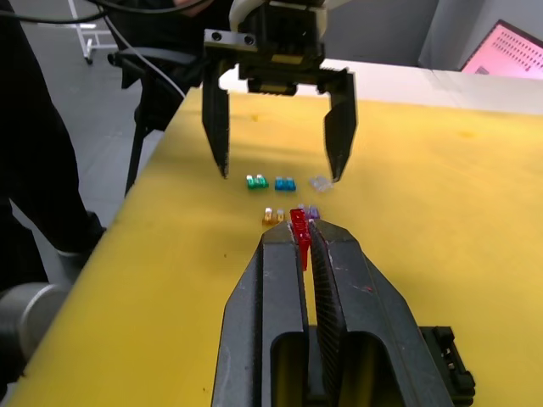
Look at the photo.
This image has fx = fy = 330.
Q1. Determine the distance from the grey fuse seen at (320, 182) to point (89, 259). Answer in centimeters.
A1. roughly 20.4 centimetres

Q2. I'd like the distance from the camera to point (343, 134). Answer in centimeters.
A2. roughly 21.3 centimetres

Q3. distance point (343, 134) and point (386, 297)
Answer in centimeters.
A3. roughly 16.1 centimetres

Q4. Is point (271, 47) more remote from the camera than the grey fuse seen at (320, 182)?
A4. no

